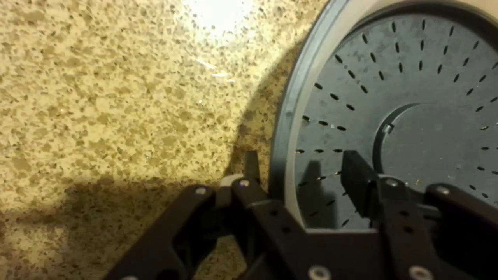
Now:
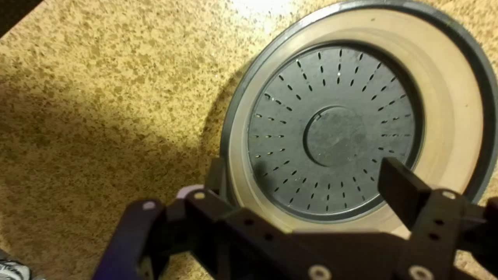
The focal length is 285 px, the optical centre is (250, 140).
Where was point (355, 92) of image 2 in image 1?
[428, 77]
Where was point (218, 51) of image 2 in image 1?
[206, 93]
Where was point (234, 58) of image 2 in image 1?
[234, 94]
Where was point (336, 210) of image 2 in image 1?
hidden
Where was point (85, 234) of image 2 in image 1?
out of view
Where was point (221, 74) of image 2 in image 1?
[222, 124]
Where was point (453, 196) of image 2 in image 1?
on the gripper
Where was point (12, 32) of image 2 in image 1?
out of view
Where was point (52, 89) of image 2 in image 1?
out of view
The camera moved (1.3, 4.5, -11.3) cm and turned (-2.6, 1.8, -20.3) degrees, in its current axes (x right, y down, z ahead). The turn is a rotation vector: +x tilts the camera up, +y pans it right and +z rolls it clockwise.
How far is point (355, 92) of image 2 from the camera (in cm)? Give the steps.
Same point in image 1: (428, 77)
Lens distortion: small
With the camera's turn undone = (428, 77) rotated by (2.6, -1.8, 20.3) degrees = (430, 129)
Parallax in x = 430 − 355 = 75 px
Pixels from centre = 430 − 250 = 180 px
Depth = (focal length × move right − pixels from centre × move ahead) / parallax = (285 × 1.3 − 180 × (-11.3)) / 75 = (370.5 − (-2034)) / 75 = 2404.5 / 75 = 32.1 cm
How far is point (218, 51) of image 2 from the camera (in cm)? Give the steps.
Same point in image 1: (206, 93)
Lens distortion: small
With the camera's turn undone = (206, 93) rotated by (2.6, -1.8, 20.3) degrees = (218, 65)
Parallax in y = 65 − 51 = 14 px
Pixels from centre = 65 − 140 = -75 px
Depth = (focal length × move down − pixels from centre × move ahead) / parallax = (285 × 4.5 − (-75) × (-11.3)) / 14 = (1282.5 − 847.5) / 14 = 435 / 14 = 31.1 cm
